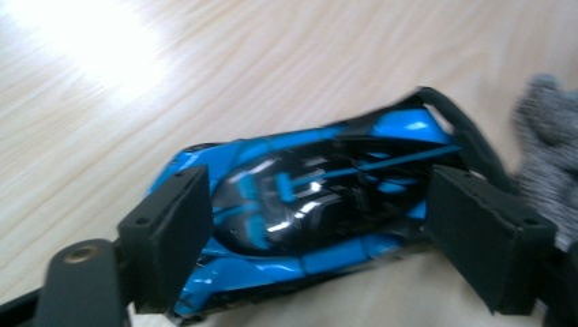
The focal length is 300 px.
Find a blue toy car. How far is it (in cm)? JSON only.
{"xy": [318, 188], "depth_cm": 11.1}
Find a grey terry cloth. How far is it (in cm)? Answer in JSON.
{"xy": [547, 111], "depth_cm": 16.8}
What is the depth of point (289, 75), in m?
0.184
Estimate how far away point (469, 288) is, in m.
0.128
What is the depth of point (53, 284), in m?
0.054
